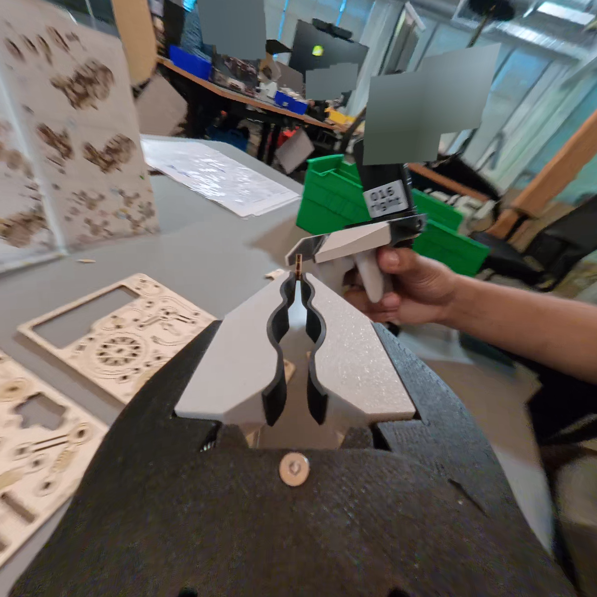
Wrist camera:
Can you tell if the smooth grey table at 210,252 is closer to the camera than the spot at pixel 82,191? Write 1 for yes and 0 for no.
0
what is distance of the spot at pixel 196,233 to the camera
From where the picture was taken, the spot at pixel 196,233 is about 312 millimetres away.
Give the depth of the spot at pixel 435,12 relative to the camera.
The z-distance from the camera to the spot at pixel 435,12 is 4500 millimetres.
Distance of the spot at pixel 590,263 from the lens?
Measured from the camera, the spot at pixel 590,263 is 3143 millimetres away.
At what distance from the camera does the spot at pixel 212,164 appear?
Looking through the camera, the spot at pixel 212,164 is about 515 millimetres away.
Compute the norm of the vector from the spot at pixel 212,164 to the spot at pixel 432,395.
The 3D distance between the spot at pixel 212,164 and the spot at pixel 432,395 comes to 579 millimetres.
